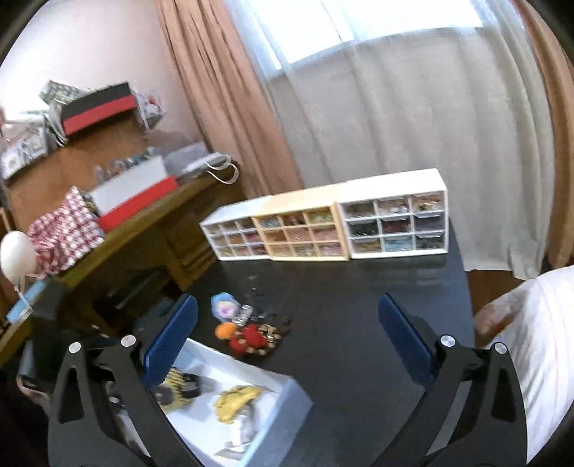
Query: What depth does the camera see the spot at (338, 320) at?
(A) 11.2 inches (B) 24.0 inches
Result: (A) 11.2 inches
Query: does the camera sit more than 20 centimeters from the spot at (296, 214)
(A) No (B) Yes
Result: (B) Yes
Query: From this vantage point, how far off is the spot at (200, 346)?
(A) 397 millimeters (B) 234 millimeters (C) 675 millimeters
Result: (B) 234 millimeters
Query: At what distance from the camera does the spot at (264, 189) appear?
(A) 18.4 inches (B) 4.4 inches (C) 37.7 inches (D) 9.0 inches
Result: (C) 37.7 inches
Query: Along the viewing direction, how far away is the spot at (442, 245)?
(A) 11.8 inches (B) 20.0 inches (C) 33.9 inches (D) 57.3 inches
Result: (A) 11.8 inches
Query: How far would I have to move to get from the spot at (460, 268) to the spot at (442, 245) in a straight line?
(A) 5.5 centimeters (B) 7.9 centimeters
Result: (A) 5.5 centimeters
